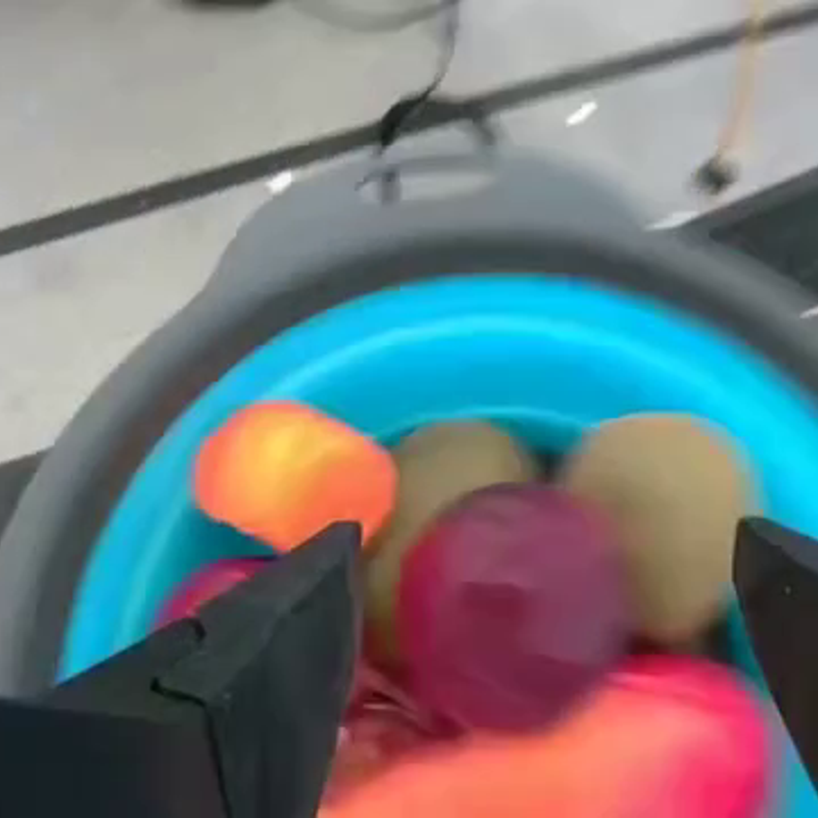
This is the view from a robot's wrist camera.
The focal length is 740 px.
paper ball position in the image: no paper ball in view
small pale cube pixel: small pale cube not visible
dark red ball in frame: true
